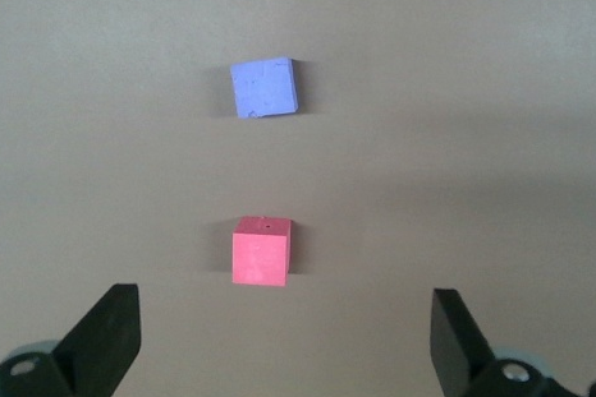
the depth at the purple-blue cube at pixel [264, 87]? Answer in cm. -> 52.4 cm.
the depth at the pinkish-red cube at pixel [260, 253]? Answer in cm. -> 54.9 cm.
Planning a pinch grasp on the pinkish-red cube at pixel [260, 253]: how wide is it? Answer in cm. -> 6.7 cm.
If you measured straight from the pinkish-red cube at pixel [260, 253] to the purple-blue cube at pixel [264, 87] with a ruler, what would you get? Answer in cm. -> 18.4 cm.
